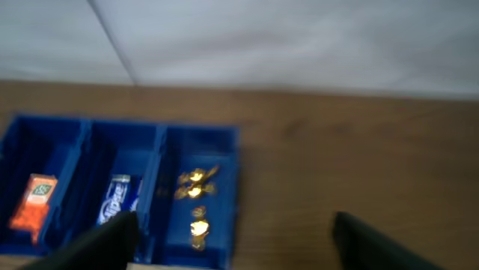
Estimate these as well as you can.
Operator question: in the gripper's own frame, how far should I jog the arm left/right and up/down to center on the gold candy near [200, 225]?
Left: 2.2 in; down: 7.5 in.
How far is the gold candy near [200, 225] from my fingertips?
10.2 in.
